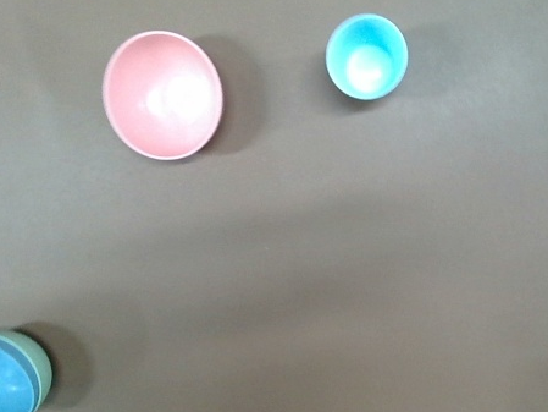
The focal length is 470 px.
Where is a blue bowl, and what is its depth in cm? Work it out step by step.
Pixel: (366, 55)
Edge pixels: (326, 56), (407, 56)
Size in the image = 407 − 326 = 81 px
Physical size ≈ 8.2 cm
Distance = focal length × physical size / size in the image = 470 × 8.2 / 81 = 47.6 cm
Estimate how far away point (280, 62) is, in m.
0.54
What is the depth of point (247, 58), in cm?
54.0
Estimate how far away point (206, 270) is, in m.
0.61
